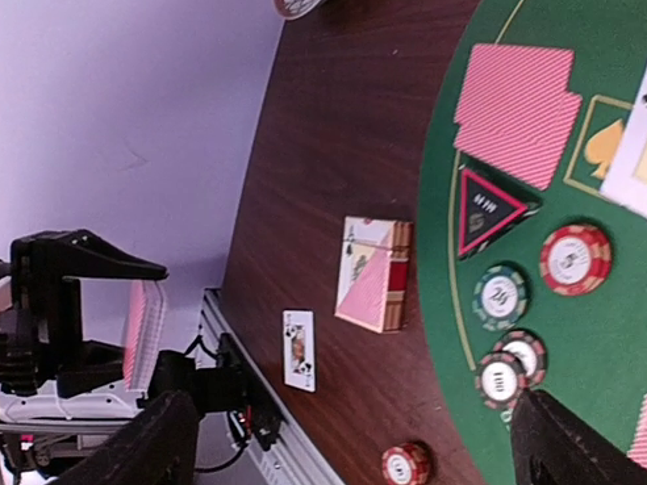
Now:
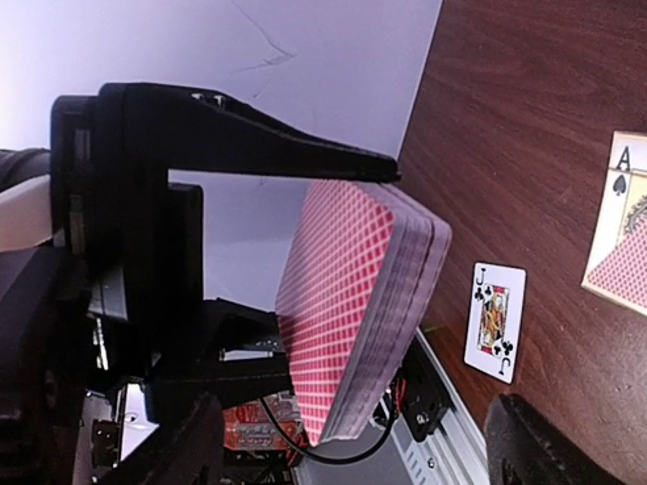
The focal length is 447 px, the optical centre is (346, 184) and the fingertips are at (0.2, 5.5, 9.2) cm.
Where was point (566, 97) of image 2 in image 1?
[328, 192]
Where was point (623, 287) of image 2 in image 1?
[357, 313]
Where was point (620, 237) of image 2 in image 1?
[351, 282]
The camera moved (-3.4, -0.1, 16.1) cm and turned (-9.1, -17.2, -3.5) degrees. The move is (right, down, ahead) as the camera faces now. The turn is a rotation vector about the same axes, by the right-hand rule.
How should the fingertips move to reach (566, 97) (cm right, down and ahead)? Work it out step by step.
Match in image 1: (328, 192)
Lens distortion: too large to triangulate
Estimated depth: about 28.3 cm
Right of the camera: about 15.3 cm
Down from the camera: about -6.1 cm
Offset = (right, down, depth) - fingertips = (15.3, -6.1, 28.3) - (0.2, 5.5, 9.2) = (15.1, -11.6, 19.1) cm
Is that point where the fingertips would close? no
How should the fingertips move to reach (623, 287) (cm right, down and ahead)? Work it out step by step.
Match in image 1: (357, 313)
Lens distortion: too large to triangulate
Estimated depth: about 20.2 cm
Right of the camera: about 14.7 cm
Down from the camera: about 5.5 cm
Offset = (right, down, depth) - fingertips = (14.7, 5.5, 20.2) - (0.2, 5.5, 9.2) = (14.5, 0.0, 11.0) cm
Is that point where the fingertips would close? no
